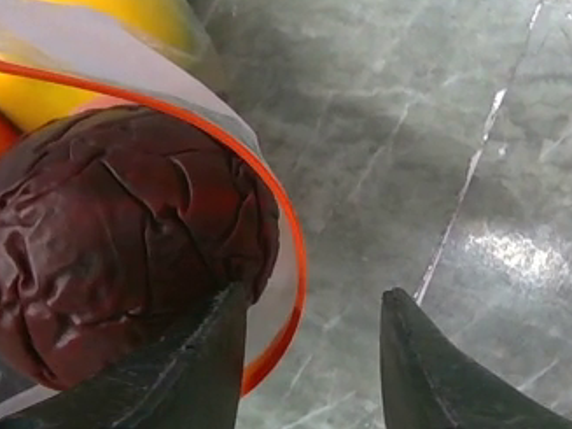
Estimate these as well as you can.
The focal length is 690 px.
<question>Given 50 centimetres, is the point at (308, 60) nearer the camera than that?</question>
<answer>Yes.</answer>
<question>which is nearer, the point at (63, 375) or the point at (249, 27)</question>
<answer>The point at (63, 375).</answer>
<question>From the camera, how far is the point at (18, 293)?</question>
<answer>Roughly 14 centimetres.</answer>
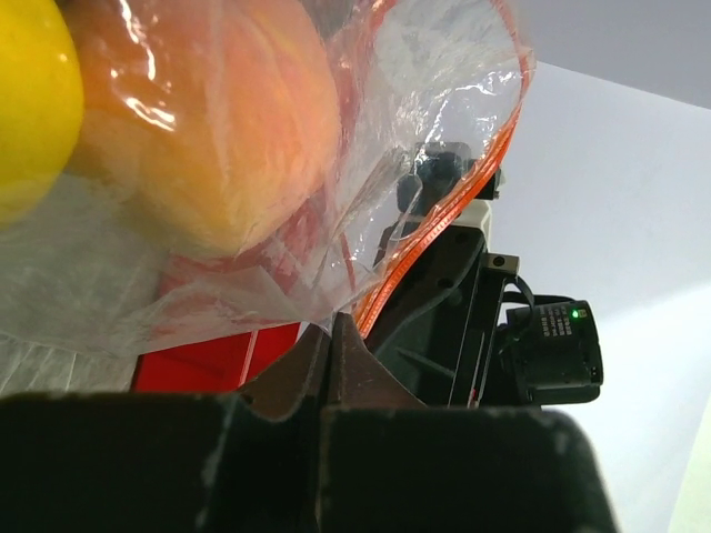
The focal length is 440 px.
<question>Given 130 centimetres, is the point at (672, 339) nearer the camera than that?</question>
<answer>Yes.</answer>
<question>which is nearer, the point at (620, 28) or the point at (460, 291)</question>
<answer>The point at (460, 291).</answer>
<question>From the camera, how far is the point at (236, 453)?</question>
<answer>Roughly 4 centimetres.</answer>
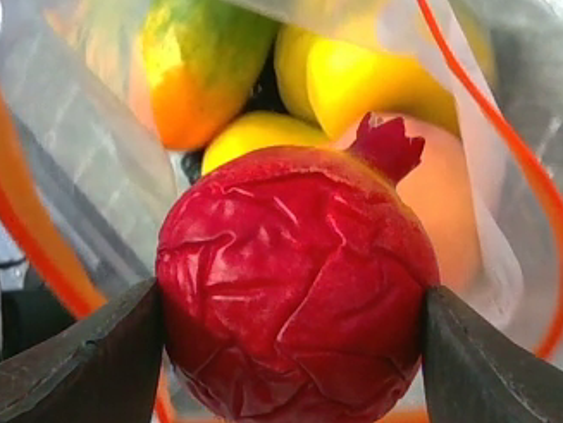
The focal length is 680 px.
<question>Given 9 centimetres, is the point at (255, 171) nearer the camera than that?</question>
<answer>No.</answer>
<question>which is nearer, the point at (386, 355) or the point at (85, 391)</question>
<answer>The point at (85, 391).</answer>
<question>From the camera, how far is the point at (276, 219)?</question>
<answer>Roughly 13 centimetres.</answer>
